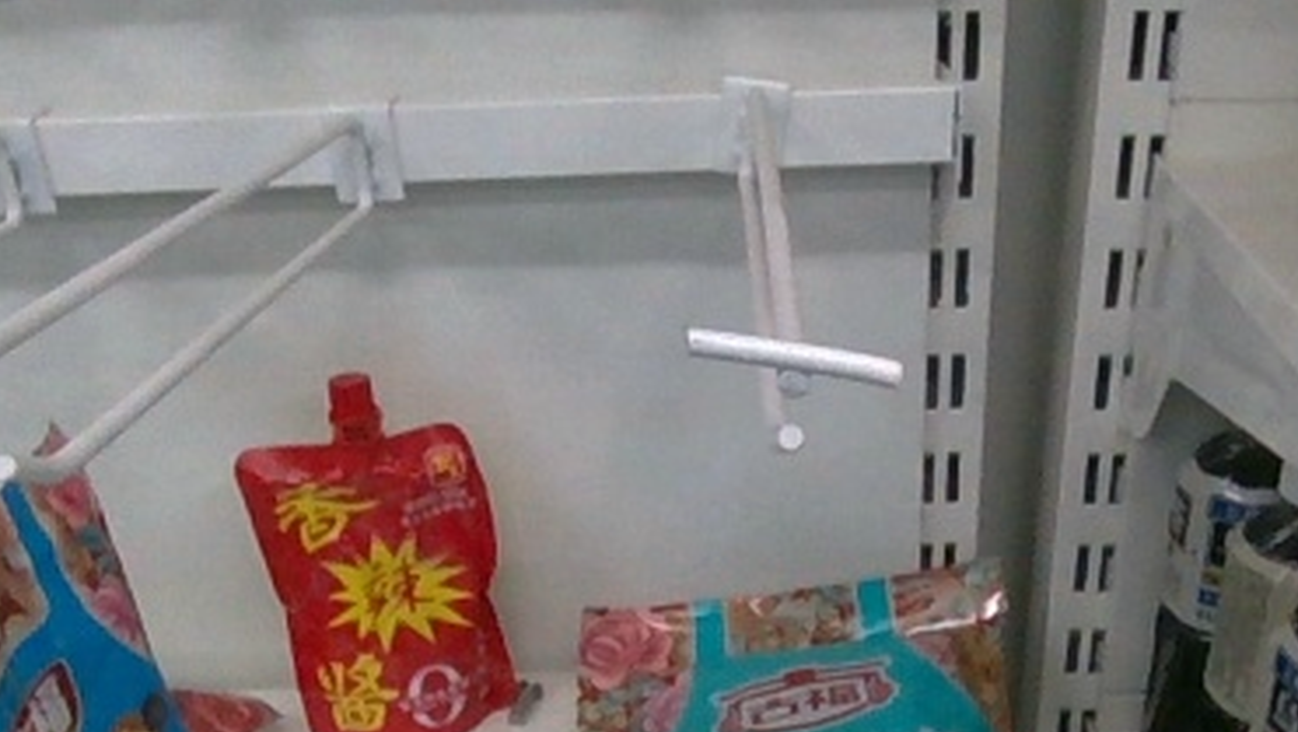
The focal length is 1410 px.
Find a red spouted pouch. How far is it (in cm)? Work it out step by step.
Position in the image: (376, 527)
Opposite edges: (277, 592), (495, 530)
Size in pixels = √((495 - 277)² + (592 - 530)²) = 227 px
Real size ≈ 9.4 cm
Distance from the camera = focal length · real size / size in pixels = 1410 · 9.4 / 227 = 58.4 cm
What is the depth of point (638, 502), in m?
0.65
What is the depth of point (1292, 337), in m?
0.43
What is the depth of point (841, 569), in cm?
67.7
